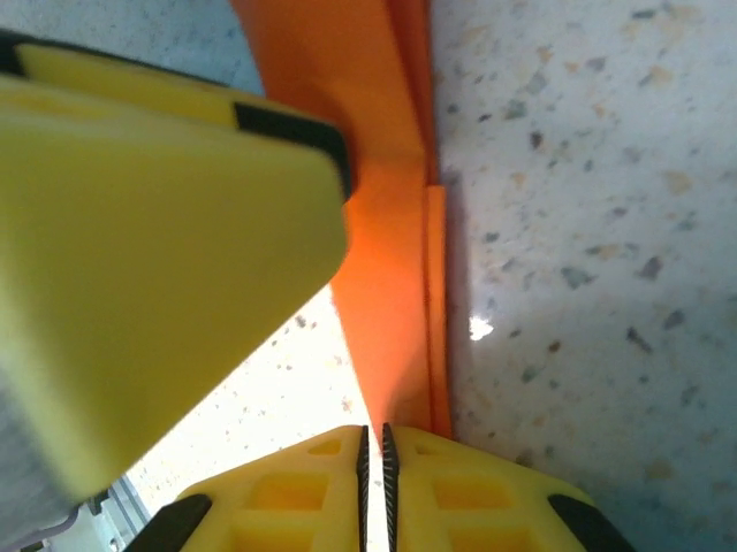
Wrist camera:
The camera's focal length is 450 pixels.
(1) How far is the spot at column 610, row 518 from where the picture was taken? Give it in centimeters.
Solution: 7.0
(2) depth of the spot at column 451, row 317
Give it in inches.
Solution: 3.3
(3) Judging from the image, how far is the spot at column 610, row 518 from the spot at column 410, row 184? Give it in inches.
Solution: 2.5
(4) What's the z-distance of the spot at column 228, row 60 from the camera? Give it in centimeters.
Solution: 11.7
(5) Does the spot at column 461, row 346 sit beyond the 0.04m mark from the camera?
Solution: Yes
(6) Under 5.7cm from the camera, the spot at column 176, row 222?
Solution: Yes
